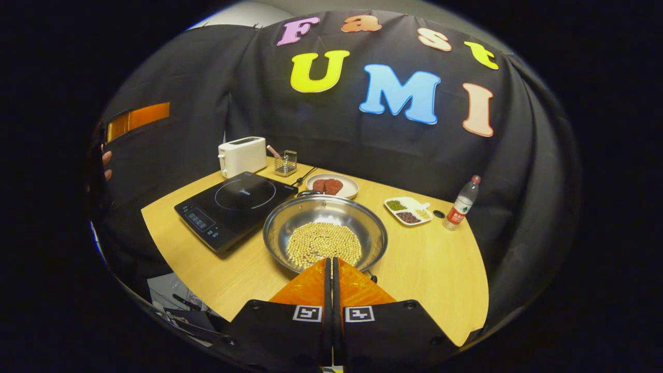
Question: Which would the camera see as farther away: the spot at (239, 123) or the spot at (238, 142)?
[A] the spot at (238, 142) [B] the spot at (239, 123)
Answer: B

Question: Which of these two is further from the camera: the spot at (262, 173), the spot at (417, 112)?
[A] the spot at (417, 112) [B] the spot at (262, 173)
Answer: B

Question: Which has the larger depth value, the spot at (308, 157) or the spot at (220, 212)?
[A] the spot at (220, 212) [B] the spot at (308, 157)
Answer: B

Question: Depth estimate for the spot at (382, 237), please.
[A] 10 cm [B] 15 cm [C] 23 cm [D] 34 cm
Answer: D

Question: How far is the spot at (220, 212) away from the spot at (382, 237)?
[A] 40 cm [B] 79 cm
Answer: A

